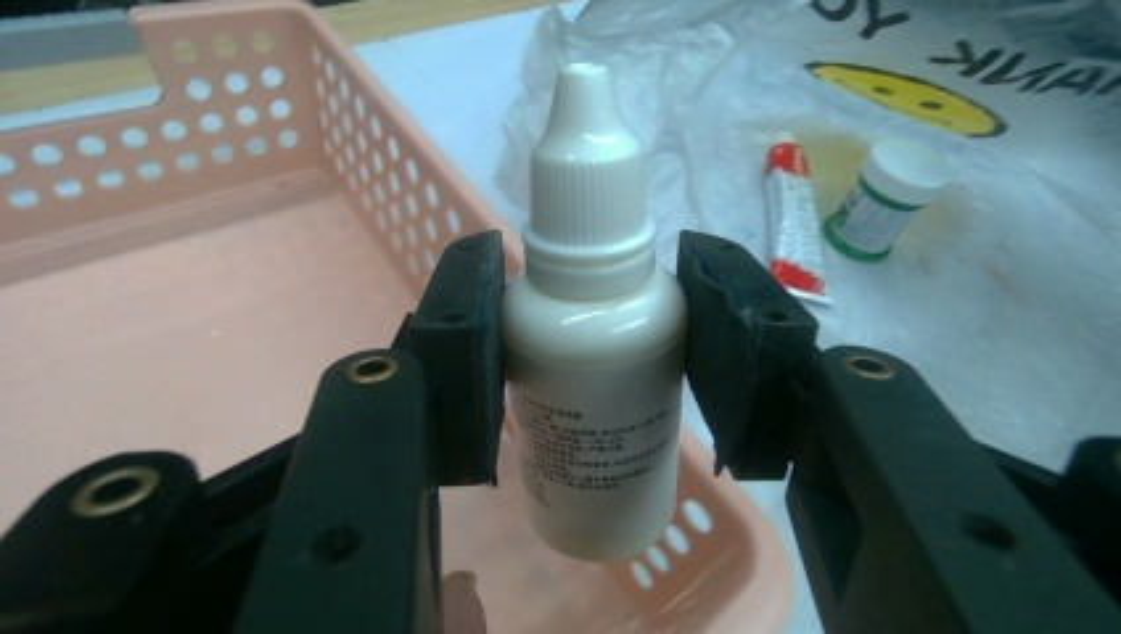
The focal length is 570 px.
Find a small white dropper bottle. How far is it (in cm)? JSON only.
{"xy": [590, 318], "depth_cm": 9.4}
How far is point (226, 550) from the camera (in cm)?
6.2
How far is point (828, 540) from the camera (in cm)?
7.0
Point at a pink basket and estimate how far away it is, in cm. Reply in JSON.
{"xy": [199, 328], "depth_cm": 23.0}
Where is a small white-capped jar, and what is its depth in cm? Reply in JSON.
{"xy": [884, 199], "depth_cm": 29.2}
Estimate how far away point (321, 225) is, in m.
0.274
